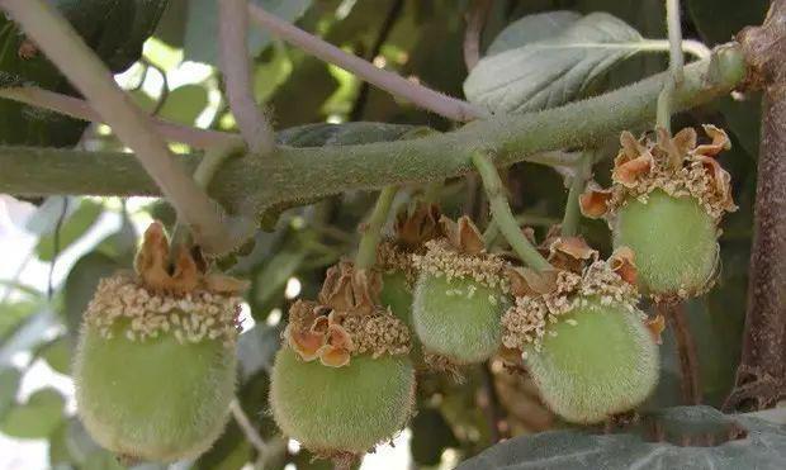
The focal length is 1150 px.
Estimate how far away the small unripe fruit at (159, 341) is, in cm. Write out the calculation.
Opposite edges: (157, 221), (157, 462)
Real size ≈ 3.1 cm
Apparent size = 462 − 221 = 241 px
Depth = focal length × real size / apparent size = 1150 × 3.1 / 241 = 14.8 cm
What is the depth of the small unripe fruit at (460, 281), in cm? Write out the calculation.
Opposite edges: (468, 216), (454, 363)
Real size ≈ 2.2 cm
Apparent size = √((468 − 454)² + (363 − 216)²) = 148 px
Depth = focal length × real size / apparent size = 1150 × 2.2 / 148 = 17.1 cm
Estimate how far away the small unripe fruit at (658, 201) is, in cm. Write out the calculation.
Opposite edges: (658, 129), (658, 301)
Real size ≈ 2.6 cm
Apparent size = 301 − 129 = 172 px
Depth = focal length × real size / apparent size = 1150 × 2.6 / 172 = 17.4 cm
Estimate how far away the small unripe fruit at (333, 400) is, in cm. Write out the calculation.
Opposite edges: (268, 400), (415, 400)
Real size ≈ 2.2 cm
Apparent size = 415 − 268 = 147 px
Depth = focal length × real size / apparent size = 1150 × 2.2 / 147 = 17.2 cm
